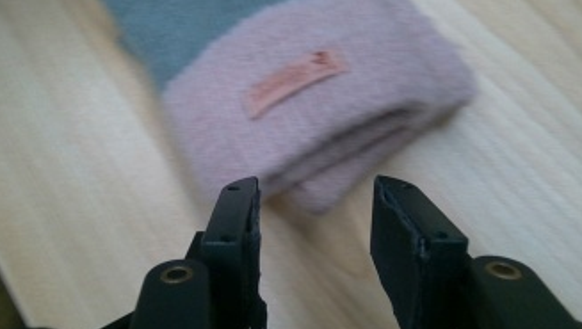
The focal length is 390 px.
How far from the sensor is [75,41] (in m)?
0.173

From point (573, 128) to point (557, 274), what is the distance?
0.054m

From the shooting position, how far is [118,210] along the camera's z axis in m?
0.153

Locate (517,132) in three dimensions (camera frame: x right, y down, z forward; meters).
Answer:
(0.085, -0.012, 0.146)

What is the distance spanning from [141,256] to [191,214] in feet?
0.084

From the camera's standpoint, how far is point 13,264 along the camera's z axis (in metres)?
0.153

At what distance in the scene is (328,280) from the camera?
139 mm

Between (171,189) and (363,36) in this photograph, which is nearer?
(363,36)

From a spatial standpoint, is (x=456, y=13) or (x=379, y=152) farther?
(x=456, y=13)

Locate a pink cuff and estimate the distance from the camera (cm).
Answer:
(326, 118), 11.6 cm

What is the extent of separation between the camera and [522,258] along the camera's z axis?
0.136 m

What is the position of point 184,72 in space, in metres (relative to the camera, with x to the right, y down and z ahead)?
(-0.037, -0.032, 0.135)

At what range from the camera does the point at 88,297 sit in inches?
5.77

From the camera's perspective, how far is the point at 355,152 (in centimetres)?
12.9

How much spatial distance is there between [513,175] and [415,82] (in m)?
0.057

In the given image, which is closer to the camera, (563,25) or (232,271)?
(232,271)

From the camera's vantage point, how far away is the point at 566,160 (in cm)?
14.2

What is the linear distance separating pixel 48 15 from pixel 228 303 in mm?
174
